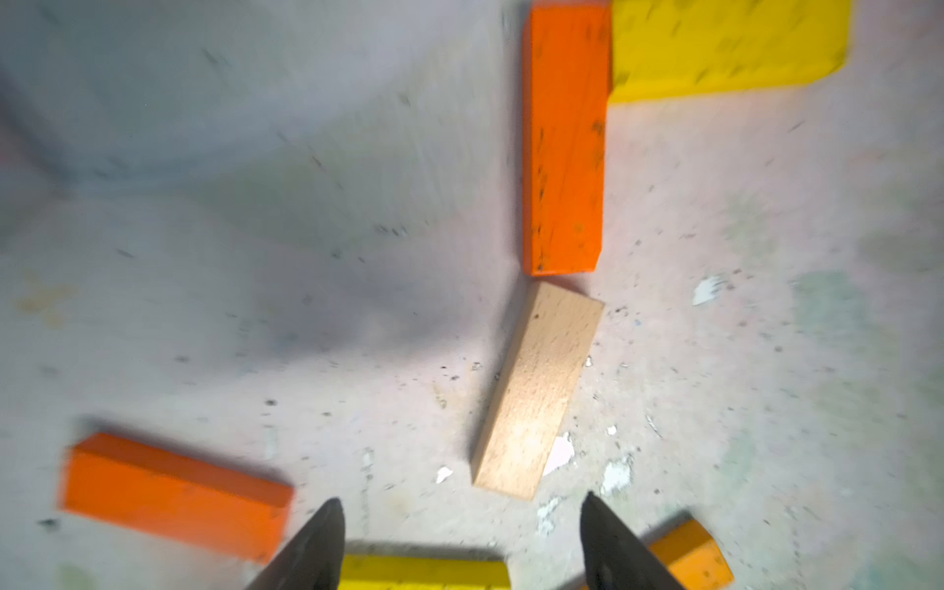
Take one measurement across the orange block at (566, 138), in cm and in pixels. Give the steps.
Physical size: about 2.9 cm
Opposite edges: (522, 138), (605, 138)
Apparent size = 605 - 522 = 83 px
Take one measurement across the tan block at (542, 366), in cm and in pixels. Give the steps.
Physical size: about 8.6 cm
Opposite edges: (497, 491), (570, 290)
Apparent size = sqrt((570 - 497)^2 + (491 - 290)^2) = 214 px
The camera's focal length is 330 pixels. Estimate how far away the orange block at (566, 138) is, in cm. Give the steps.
Depth = focal length * physical size / apparent size = 330 * 2.9 / 83 = 11.5 cm
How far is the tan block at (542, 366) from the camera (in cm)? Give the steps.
Depth = focal length * physical size / apparent size = 330 * 8.6 / 214 = 13.3 cm
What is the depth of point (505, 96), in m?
0.127
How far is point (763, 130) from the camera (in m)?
0.135
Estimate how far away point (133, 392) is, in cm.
14.0
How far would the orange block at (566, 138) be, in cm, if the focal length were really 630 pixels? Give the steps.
Depth = focal length * physical size / apparent size = 630 * 2.9 / 83 = 22.0 cm
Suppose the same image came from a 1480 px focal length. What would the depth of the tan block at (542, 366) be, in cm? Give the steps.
Depth = focal length * physical size / apparent size = 1480 * 8.6 / 214 = 59.5 cm
